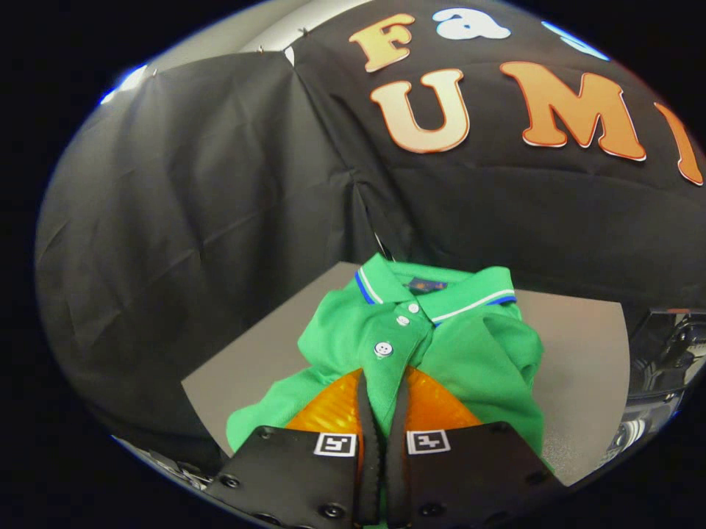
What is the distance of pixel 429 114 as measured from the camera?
1.899ft

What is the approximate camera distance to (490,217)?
2.152 feet

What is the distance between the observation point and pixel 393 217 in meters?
0.947

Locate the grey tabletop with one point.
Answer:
[583,366]

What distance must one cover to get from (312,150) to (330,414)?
3.141ft

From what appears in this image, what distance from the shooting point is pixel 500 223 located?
64.0cm

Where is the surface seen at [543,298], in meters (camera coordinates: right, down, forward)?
(0.240, 0.050, 0.227)

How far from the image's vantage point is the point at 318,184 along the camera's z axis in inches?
33.91

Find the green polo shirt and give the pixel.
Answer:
(420,345)

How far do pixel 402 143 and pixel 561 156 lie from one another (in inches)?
21.08

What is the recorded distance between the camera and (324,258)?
913mm

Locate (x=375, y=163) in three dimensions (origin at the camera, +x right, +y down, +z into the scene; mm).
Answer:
(77, -460, 857)

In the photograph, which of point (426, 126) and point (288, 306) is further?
point (426, 126)

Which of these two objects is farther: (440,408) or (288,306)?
(288,306)

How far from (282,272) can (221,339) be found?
1.164 ft

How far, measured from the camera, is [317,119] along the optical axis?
809mm

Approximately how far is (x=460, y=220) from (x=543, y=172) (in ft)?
1.184

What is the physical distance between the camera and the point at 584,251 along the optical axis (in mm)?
449

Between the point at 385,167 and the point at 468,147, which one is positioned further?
the point at 385,167
